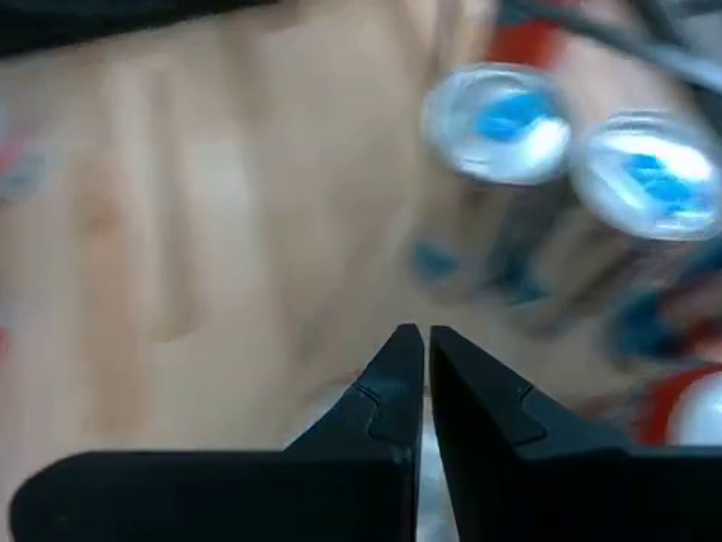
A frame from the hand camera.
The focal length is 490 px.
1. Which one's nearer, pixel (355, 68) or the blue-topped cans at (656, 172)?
The closer one is the blue-topped cans at (656, 172).
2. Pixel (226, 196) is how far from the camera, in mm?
Depth: 369 mm.
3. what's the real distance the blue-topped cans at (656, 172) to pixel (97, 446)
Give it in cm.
It's about 33.3 cm.
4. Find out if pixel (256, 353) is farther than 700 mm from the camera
no
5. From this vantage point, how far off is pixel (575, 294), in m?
0.207 m or so.
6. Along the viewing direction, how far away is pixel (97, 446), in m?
It's 0.308 m away.
